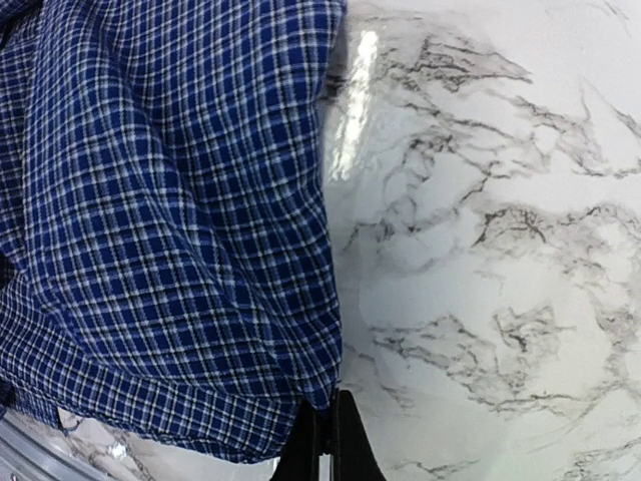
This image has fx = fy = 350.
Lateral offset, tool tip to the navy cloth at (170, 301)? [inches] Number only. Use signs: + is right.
-1.9
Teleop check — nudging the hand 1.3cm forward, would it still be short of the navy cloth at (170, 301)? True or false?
True
